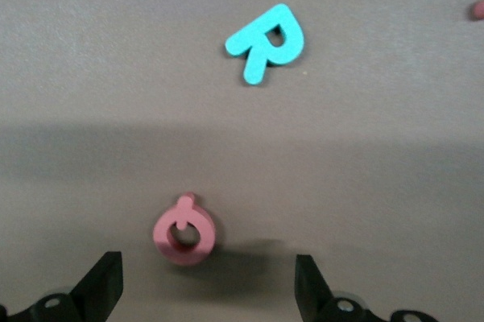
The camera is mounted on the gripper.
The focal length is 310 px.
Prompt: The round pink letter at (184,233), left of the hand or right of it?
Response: Left

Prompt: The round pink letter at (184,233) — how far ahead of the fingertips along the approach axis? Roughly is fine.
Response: Approx. 0.01 m

